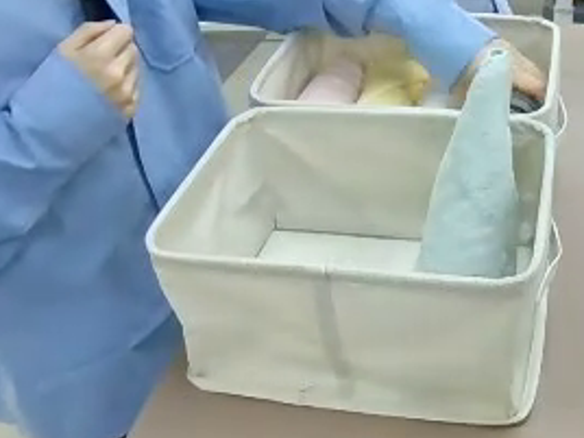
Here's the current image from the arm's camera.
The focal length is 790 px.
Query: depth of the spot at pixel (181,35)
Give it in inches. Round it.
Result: ~29 inches.
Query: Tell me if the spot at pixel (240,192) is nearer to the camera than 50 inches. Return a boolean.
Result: True
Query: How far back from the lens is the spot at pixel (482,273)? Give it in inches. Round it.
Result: ~23 inches.
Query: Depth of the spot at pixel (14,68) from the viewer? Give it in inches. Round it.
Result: ~24 inches.
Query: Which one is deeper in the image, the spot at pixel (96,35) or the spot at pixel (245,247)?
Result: The spot at pixel (245,247).
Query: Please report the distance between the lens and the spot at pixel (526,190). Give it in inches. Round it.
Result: ~26 inches.
